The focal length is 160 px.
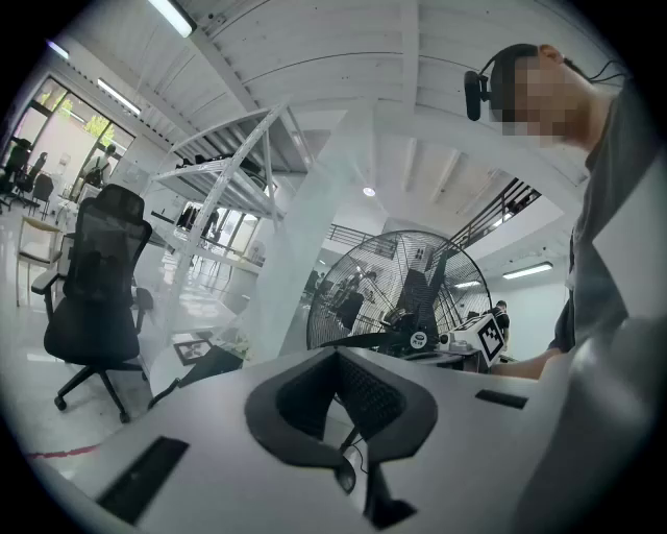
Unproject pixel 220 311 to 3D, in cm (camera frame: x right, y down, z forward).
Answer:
(-81.9, 32.0, 98.5)

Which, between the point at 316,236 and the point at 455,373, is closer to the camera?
the point at 455,373

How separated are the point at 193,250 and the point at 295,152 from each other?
2.982ft

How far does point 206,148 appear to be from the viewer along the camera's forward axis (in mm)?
1093

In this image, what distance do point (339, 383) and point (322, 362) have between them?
1.01 inches

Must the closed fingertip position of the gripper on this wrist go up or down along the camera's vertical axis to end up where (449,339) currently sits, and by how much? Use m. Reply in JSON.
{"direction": "down", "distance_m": 0.071}

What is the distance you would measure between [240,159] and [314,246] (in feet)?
2.04

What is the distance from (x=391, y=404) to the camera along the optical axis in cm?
5.5

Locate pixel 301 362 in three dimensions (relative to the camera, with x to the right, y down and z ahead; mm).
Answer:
(-18, 54, 81)

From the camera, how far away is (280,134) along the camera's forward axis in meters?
0.79

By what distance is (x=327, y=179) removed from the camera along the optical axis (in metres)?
0.94

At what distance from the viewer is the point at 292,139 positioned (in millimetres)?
821

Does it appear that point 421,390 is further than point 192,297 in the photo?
No

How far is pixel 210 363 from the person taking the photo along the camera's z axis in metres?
0.37

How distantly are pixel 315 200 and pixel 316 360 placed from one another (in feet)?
3.18

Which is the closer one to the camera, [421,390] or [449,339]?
[421,390]

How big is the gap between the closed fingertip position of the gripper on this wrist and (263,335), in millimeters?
903

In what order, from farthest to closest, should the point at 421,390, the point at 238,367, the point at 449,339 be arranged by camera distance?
the point at 238,367 → the point at 449,339 → the point at 421,390

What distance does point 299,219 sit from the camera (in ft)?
3.02

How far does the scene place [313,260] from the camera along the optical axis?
104.9 cm

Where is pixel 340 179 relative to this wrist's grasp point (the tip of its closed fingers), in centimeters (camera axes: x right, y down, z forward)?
(4.1, -63.4, 85.3)

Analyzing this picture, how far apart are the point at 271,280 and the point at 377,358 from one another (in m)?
0.88

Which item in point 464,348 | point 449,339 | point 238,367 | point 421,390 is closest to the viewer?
point 421,390

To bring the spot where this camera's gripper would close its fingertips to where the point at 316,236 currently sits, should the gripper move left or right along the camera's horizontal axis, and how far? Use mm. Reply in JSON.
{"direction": "left", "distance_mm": 110}

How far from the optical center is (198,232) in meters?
0.51

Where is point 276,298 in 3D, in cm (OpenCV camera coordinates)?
(-32.0, 17.9, 86.0)

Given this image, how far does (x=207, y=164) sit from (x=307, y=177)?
609mm
